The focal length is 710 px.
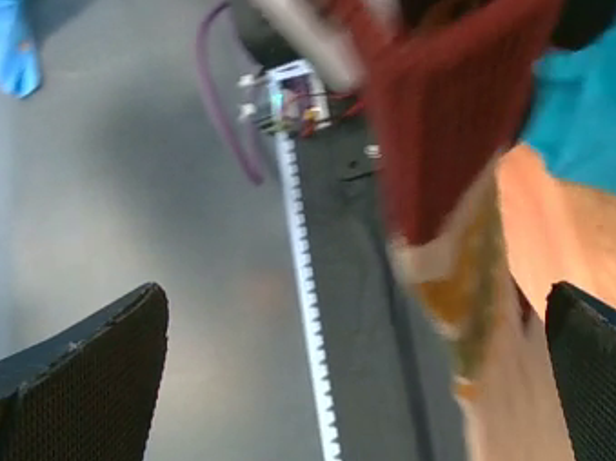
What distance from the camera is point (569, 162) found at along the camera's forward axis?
0.45 m

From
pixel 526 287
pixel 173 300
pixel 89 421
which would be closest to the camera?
pixel 89 421

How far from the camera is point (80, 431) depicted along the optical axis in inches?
4.13

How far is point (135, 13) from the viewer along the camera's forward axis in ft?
2.38

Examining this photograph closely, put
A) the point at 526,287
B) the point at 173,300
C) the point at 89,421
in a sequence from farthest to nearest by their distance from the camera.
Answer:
the point at 173,300
the point at 526,287
the point at 89,421

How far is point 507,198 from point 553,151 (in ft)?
0.15

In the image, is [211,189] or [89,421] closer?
[89,421]

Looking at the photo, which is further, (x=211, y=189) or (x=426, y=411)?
(x=211, y=189)

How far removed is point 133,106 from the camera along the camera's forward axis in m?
0.69

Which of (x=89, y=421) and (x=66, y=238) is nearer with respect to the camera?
(x=89, y=421)

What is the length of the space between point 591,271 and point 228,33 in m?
0.39

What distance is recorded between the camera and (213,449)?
544 mm

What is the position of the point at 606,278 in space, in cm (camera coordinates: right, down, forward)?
(19.1, 3.1, 43.8)

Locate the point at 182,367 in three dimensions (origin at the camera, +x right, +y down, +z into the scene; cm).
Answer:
(-9.9, 11.0, 57.8)

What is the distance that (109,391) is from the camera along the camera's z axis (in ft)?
0.38

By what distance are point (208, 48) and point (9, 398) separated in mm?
608

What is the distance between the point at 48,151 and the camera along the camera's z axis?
731 mm

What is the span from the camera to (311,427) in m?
0.51

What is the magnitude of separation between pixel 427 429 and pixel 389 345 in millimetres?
63

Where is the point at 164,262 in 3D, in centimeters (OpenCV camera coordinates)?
(-12.2, 2.7, 61.8)

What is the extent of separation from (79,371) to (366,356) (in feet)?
1.35

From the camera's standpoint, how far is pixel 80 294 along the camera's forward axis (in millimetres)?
655

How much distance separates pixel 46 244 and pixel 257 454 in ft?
1.03
